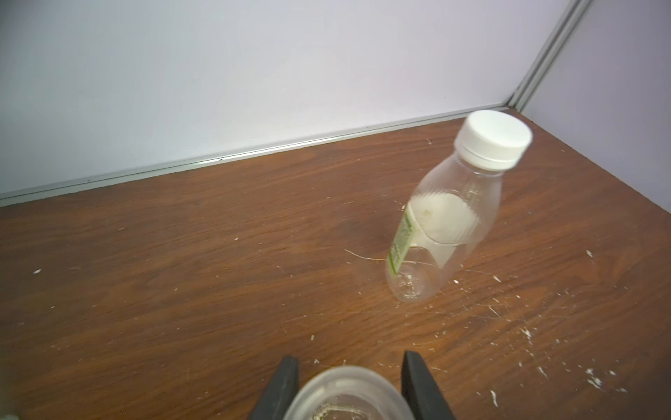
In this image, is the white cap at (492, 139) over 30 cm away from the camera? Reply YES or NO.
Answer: NO.
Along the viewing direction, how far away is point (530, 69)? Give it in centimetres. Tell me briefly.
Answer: That's 56.3 cm.
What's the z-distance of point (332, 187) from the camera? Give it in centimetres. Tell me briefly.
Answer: I'd say 39.7 cm.
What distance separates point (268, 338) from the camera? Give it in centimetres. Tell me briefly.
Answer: Around 25.6 cm.
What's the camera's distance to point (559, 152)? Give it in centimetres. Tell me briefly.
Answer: Looks like 51.5 cm.
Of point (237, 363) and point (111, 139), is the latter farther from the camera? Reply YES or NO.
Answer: YES.
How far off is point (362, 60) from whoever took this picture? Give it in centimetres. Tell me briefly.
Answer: It's 41.6 cm away.
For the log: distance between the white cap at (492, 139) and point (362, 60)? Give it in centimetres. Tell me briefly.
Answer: It comes to 35.8 cm.
